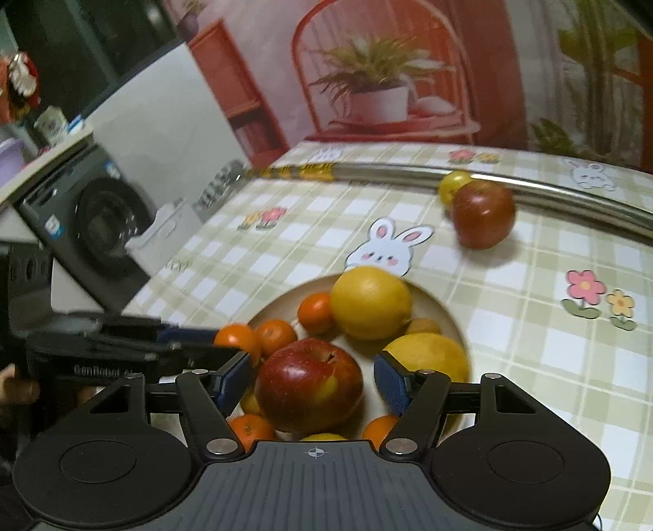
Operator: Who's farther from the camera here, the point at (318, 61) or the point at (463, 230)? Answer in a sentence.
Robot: When the point at (318, 61) and the point at (463, 230) are compared by camera distance, the farther is the point at (318, 61).
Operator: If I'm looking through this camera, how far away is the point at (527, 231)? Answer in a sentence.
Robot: Relative to the camera, the point at (527, 231) sits at a depth of 25.1 cm.
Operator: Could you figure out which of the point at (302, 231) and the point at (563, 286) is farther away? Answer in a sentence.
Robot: Between the point at (302, 231) and the point at (563, 286), the more distant from the lens is the point at (302, 231).
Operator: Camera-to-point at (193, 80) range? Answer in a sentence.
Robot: The estimated depth of the point at (193, 80) from the camera is 102.3 cm.
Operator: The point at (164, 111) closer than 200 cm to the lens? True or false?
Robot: True
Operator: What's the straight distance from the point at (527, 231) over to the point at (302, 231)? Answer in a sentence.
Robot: Going straight from the point at (527, 231) to the point at (302, 231) covers 27.3 cm.
